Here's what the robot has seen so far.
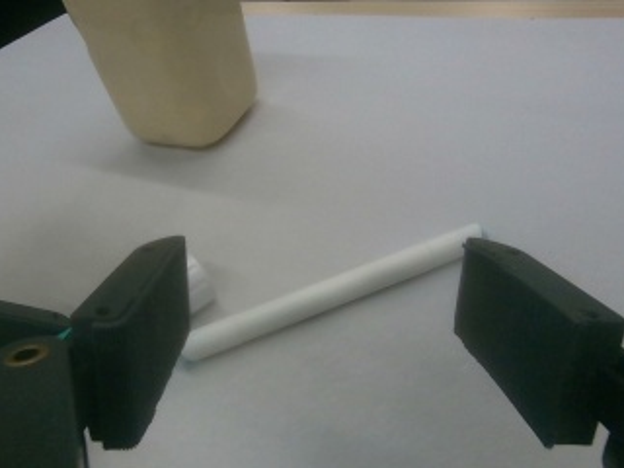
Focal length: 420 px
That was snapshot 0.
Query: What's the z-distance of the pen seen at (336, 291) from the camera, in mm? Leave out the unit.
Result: 186
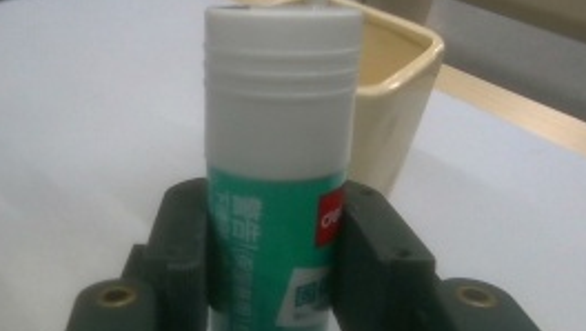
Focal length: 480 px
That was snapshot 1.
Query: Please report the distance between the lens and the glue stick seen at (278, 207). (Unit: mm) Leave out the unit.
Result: 83
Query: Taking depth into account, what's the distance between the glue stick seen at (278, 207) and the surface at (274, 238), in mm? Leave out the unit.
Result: 6
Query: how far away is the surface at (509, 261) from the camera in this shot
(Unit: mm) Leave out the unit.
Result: 287
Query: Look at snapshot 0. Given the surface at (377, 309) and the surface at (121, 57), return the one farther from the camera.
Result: surface at (121, 57)
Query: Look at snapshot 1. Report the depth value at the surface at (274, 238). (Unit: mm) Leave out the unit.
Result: 84
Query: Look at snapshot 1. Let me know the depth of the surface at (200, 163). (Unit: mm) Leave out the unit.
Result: 308
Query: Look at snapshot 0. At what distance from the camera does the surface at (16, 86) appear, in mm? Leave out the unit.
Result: 415
